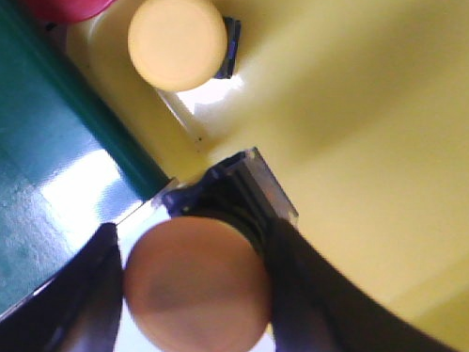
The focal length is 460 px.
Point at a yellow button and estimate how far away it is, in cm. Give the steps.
Position in the image: (177, 34)
Opposite edges: (128, 40), (226, 40)
Span in the image = 226 - 128 = 98 px
True span: about 3.9 cm
Distance from the camera = focal length * true span / span in the image = 460 * 3.9 / 98 = 18.3 cm
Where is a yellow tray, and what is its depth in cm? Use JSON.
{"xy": [362, 89], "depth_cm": 24.3}
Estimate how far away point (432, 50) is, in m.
0.236
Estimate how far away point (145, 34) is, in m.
0.180
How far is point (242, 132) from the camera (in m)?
0.256
